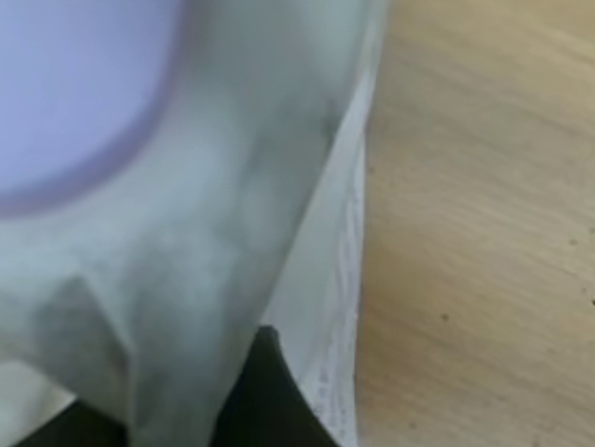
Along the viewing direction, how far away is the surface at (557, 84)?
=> 18.1 cm
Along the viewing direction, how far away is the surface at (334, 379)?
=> 15.4 cm
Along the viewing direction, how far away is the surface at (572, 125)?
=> 17.7 cm
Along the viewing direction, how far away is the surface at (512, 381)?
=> 15.7 cm
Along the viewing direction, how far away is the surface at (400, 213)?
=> 16.8 cm
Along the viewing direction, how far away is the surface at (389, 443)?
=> 15.2 cm
